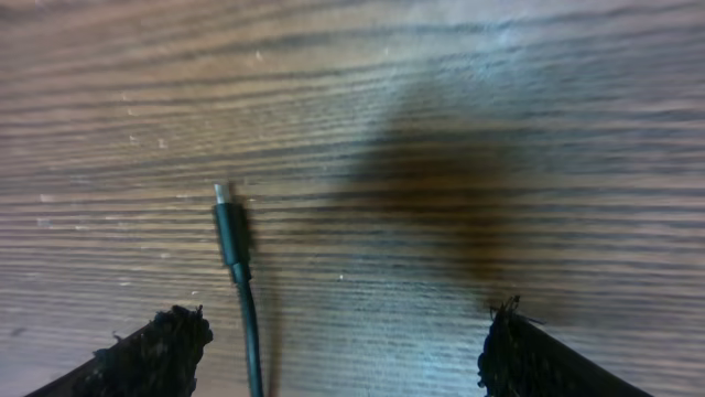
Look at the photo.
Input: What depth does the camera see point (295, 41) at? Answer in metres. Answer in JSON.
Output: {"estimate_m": 0.11}
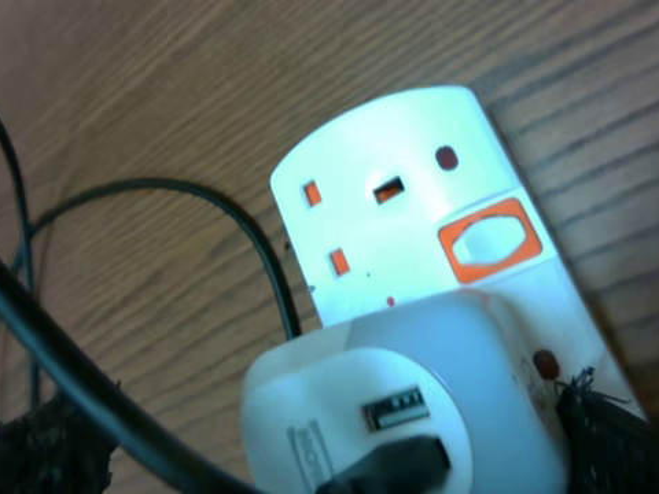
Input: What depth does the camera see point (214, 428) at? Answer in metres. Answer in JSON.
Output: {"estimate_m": 0.18}
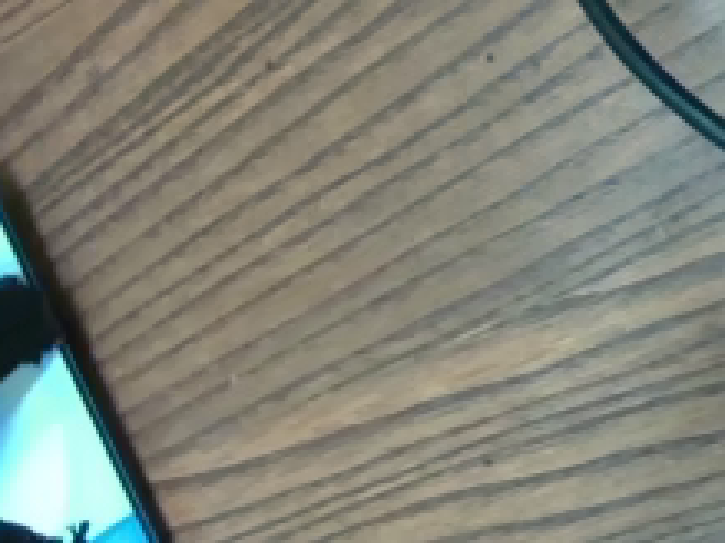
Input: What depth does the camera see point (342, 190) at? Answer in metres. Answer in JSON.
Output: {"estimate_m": 0.26}
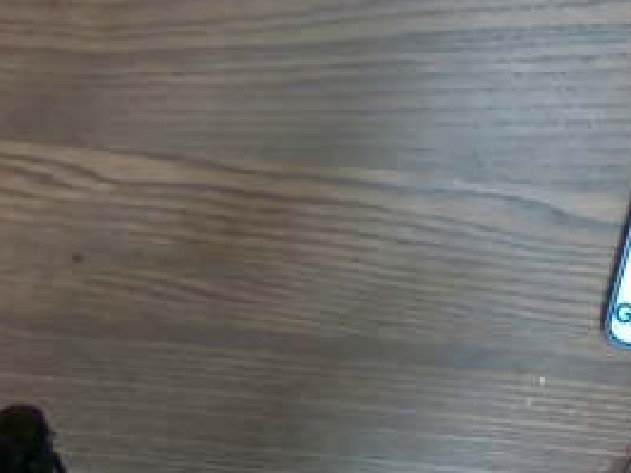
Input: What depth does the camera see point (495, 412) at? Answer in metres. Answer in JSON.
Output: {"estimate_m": 0.34}
